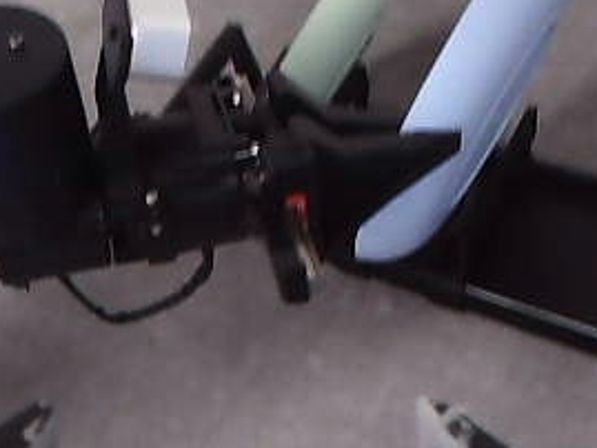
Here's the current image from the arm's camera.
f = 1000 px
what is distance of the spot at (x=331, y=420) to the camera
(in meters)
0.593

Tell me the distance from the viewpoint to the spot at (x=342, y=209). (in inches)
18.2

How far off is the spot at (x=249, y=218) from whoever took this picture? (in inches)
17.3

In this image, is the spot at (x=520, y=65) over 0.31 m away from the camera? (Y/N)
Y

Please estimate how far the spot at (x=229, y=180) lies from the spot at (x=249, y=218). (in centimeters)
2.1

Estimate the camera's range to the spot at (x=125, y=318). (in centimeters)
65.2

